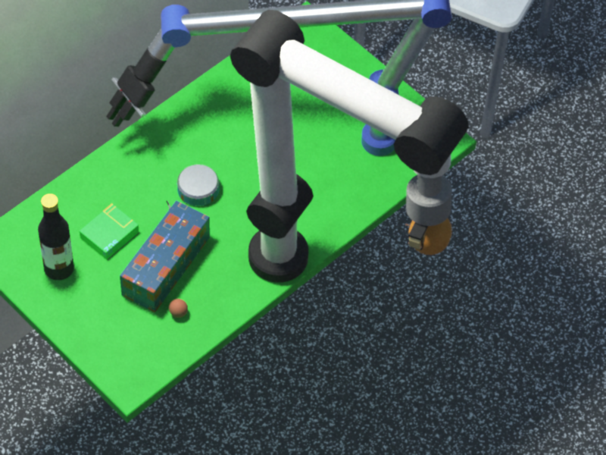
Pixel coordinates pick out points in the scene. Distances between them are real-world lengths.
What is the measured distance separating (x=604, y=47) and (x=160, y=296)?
1.972m

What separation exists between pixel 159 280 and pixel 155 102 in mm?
819

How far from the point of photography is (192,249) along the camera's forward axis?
3.775 meters

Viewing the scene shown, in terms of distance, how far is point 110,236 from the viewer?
3807mm

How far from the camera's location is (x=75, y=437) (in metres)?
4.538

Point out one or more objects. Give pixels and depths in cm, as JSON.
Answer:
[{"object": "bottle", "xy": [54, 241], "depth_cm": 366.5}, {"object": "box", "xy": [109, 231], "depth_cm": 381.4}]

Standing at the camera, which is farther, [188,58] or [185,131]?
[188,58]

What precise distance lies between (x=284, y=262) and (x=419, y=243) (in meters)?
0.468

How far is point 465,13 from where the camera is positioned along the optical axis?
470.6 centimetres

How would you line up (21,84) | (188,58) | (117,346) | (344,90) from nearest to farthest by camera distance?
(344,90) → (117,346) → (21,84) → (188,58)

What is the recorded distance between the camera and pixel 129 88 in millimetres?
3821

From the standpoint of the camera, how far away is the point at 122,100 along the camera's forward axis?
3.847 metres

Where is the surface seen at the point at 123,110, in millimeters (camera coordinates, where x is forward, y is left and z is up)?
(3836, 356, 233)

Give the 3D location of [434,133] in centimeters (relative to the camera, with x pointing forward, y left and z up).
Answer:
(320.2, -21.8, 15.7)

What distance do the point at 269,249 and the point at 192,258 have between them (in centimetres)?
16.6

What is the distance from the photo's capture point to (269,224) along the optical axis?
11.945 ft

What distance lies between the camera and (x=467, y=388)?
182.72 inches

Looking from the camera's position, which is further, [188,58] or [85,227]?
[188,58]
